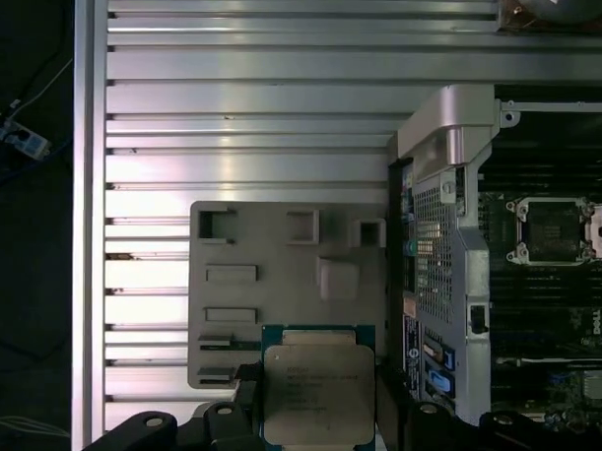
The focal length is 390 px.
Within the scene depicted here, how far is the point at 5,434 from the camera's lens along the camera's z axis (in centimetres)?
119.7

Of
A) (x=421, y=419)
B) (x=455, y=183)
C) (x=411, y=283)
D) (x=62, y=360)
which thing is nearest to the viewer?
(x=421, y=419)

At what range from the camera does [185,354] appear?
0.431 m

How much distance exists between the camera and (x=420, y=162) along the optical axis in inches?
14.71

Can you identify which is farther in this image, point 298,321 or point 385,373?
point 298,321

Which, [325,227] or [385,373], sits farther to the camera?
[325,227]

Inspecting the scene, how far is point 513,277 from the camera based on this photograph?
0.425 metres

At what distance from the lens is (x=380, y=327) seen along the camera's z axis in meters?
0.433

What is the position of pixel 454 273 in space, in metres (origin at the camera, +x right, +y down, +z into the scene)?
(0.115, 0.036, 0.292)

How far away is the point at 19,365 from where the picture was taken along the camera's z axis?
1200 millimetres

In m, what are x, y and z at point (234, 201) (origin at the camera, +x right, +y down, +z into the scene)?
(-0.074, -0.027, 0.435)

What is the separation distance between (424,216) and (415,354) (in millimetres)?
160

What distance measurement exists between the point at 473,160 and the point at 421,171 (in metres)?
0.081

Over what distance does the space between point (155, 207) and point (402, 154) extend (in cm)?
27.3

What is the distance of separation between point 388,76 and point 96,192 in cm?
35.8

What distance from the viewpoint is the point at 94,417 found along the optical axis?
424 millimetres

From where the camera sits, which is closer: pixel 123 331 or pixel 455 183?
pixel 455 183

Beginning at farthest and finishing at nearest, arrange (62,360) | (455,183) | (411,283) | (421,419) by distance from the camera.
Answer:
(62,360) > (411,283) > (455,183) > (421,419)

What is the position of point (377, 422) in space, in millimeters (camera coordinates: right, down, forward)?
(28, 72, 141)

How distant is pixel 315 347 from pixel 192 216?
0.311 metres

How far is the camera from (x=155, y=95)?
442 millimetres

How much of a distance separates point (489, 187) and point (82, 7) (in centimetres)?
50.3

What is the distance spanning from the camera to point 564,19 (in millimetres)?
443
